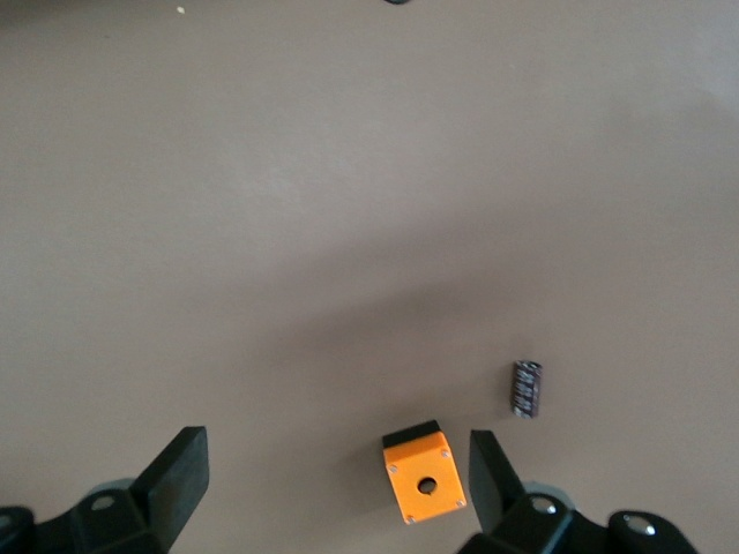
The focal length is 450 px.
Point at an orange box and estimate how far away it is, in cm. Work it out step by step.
Location: (419, 461)
Edges: (392, 482), (453, 461)
Apparent span = sqrt((453 - 392)^2 + (482 - 461)^2) = 65 px
Real span: about 7.2 cm
Distance = focal length * real span / apparent span = 450 * 7.2 / 65 = 49.8 cm
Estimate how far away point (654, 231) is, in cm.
52.8
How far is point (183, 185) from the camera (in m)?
0.483
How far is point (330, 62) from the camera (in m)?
0.474
